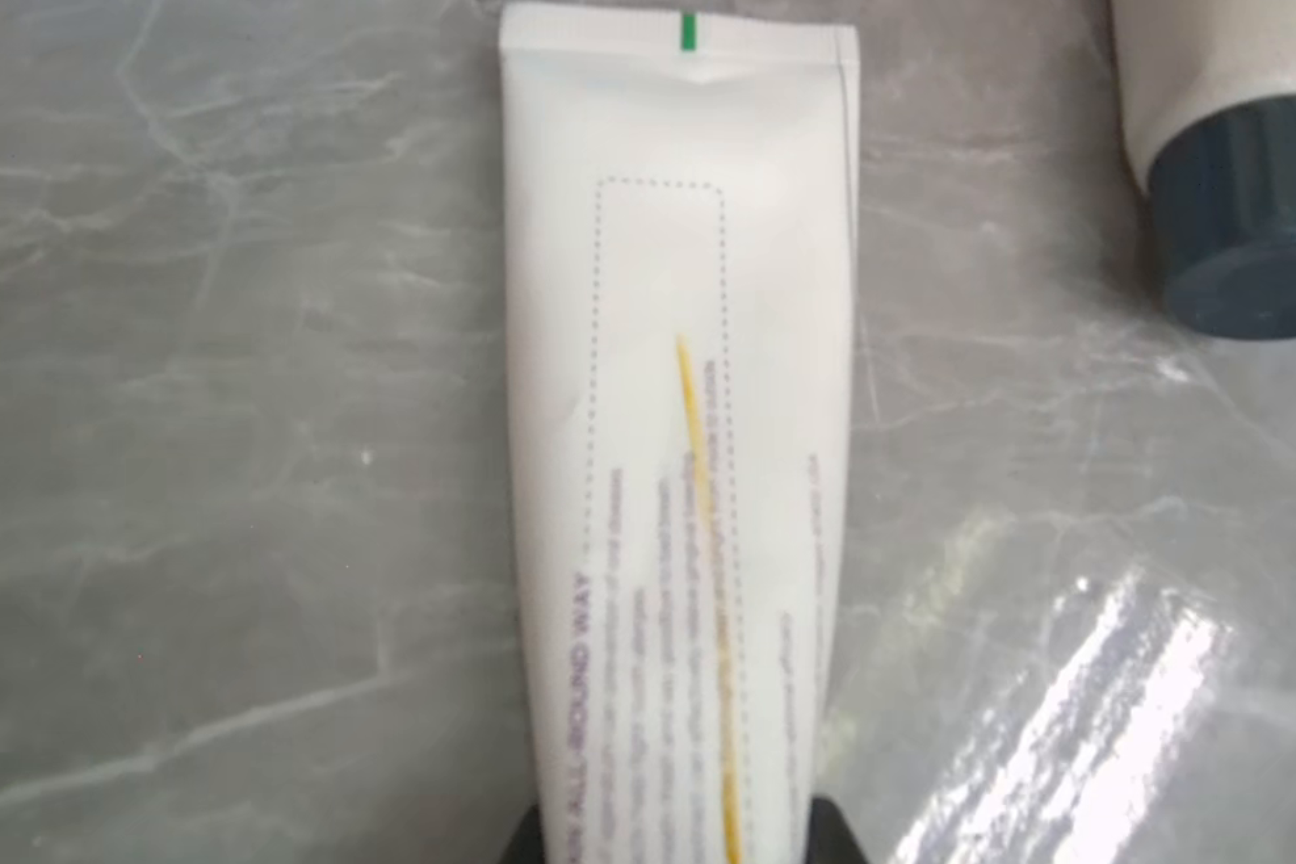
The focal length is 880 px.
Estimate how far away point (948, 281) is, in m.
0.127
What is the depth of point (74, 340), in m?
0.111
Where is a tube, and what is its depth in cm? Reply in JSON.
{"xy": [682, 125], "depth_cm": 11.9}
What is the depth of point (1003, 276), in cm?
12.8
